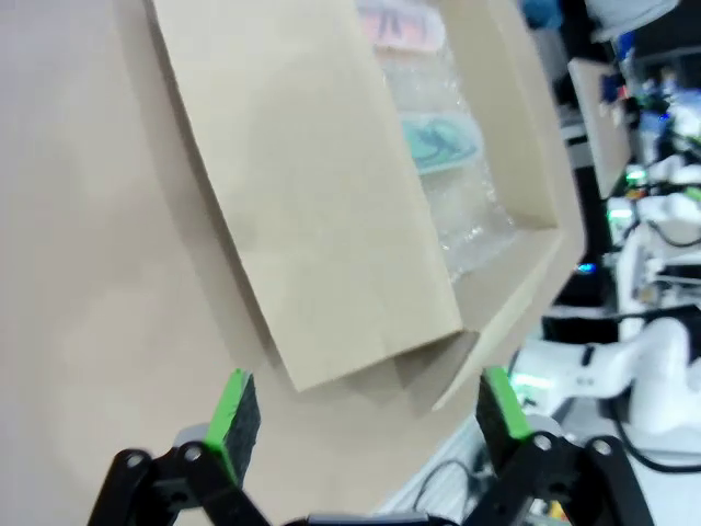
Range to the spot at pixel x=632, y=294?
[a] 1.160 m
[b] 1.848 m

[b] 1.848 m

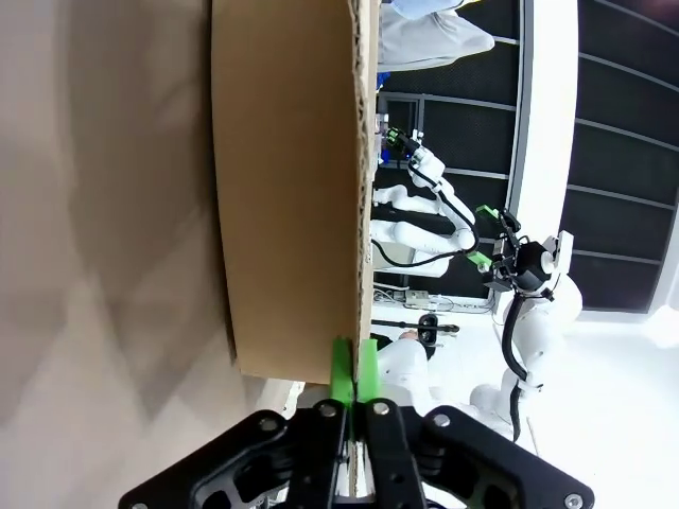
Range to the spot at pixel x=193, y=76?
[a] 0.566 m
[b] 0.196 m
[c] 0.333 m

[b] 0.196 m

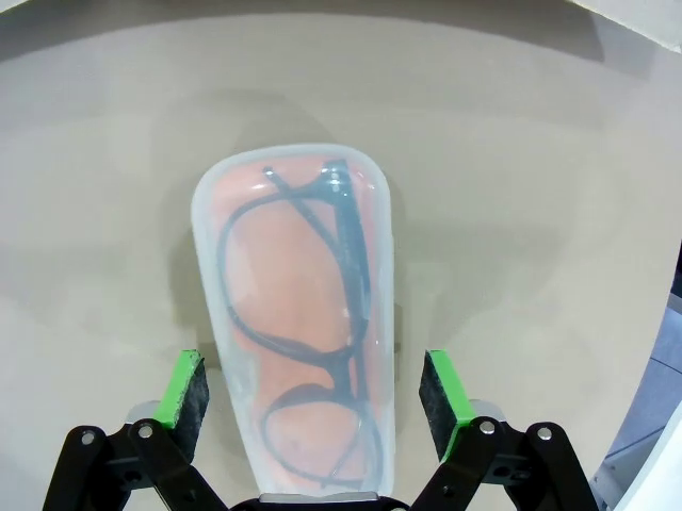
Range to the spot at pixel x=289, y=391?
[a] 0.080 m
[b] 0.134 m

[b] 0.134 m

